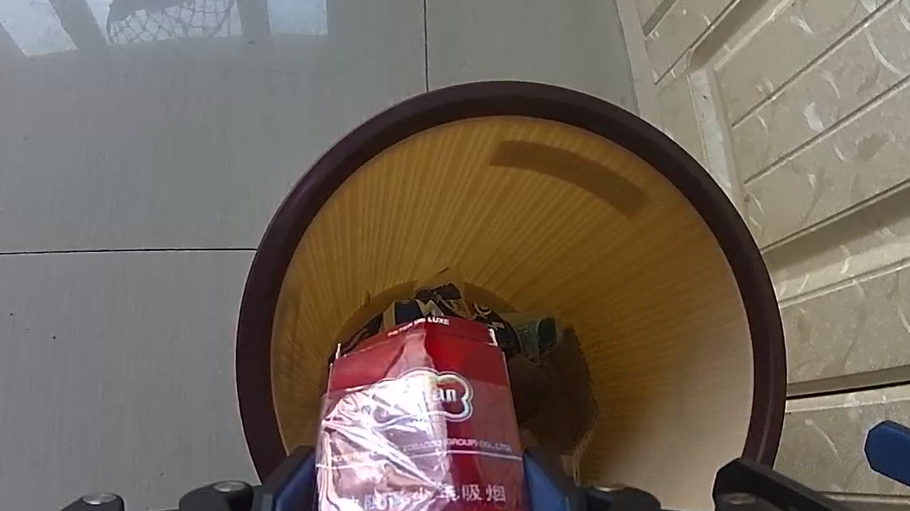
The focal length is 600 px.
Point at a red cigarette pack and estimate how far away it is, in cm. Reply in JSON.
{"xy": [422, 459], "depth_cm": 13.3}
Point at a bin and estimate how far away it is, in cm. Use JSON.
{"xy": [293, 252], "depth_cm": 24.2}
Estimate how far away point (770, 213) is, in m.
0.36
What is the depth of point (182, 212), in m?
0.50
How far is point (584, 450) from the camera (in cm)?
41.9
